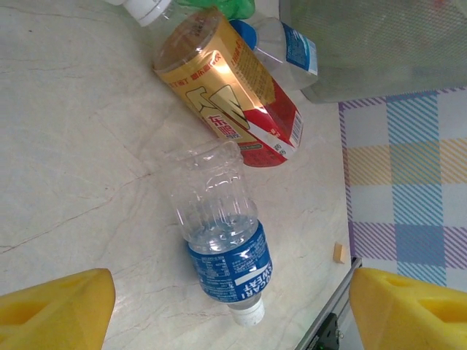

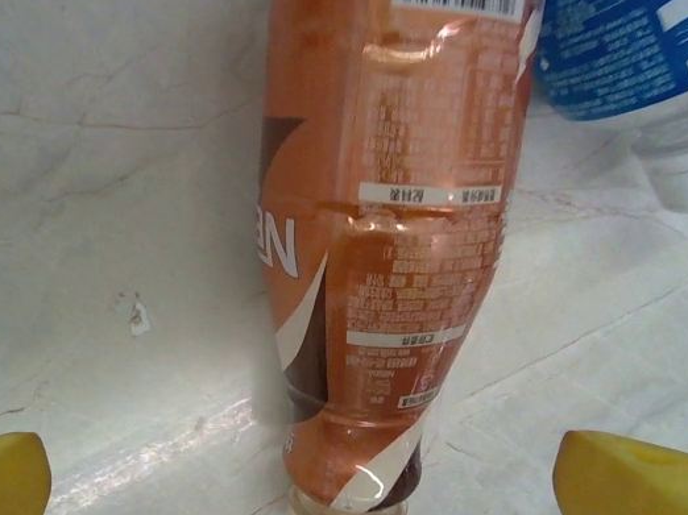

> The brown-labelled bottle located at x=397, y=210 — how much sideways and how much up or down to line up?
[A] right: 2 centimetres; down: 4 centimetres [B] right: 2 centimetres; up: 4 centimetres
B
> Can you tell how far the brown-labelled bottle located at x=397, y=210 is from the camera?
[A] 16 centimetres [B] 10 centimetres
B
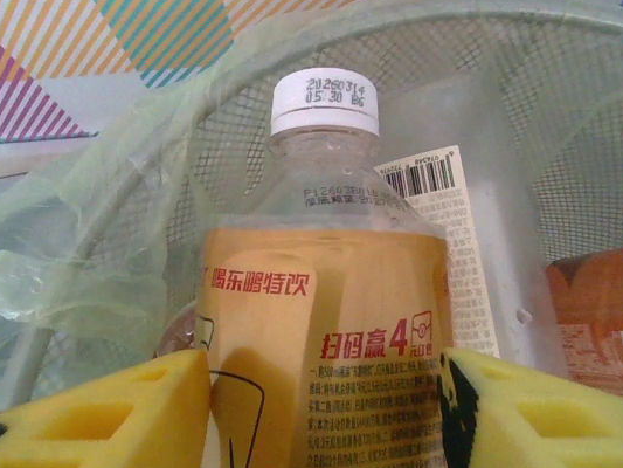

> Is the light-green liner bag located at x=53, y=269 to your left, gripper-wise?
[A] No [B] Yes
B
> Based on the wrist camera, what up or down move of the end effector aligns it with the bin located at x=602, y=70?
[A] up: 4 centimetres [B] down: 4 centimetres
A
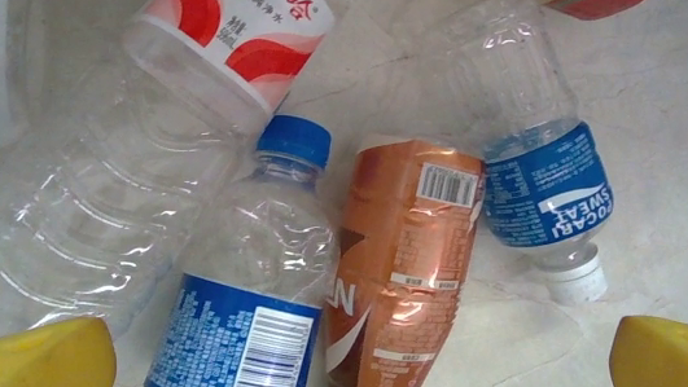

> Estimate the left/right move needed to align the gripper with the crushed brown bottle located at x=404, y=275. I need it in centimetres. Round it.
right: 2 centimetres
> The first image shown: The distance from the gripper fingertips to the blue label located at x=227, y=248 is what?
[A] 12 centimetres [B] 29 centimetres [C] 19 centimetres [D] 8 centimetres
A
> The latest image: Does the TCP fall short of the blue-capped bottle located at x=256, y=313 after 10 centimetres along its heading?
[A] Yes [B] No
B
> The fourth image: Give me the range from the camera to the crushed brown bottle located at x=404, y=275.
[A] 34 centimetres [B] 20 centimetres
B
